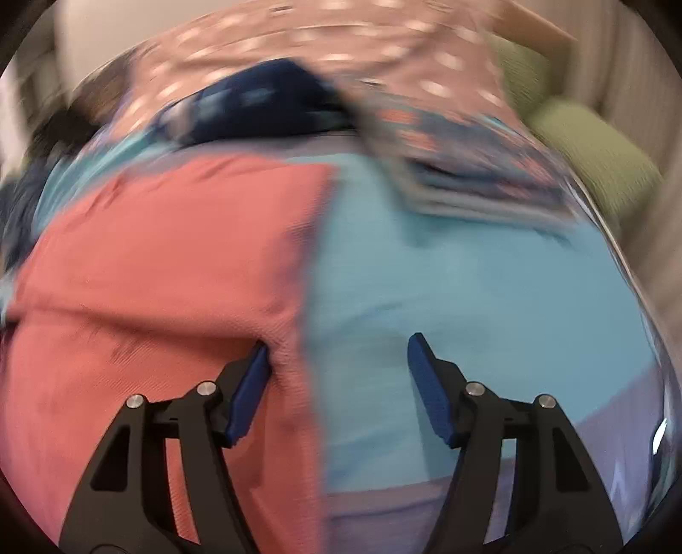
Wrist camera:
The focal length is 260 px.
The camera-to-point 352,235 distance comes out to 15.9 centimetres.
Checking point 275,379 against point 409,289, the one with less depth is point 275,379.
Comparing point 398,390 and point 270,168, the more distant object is point 270,168.
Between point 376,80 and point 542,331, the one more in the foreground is point 542,331.
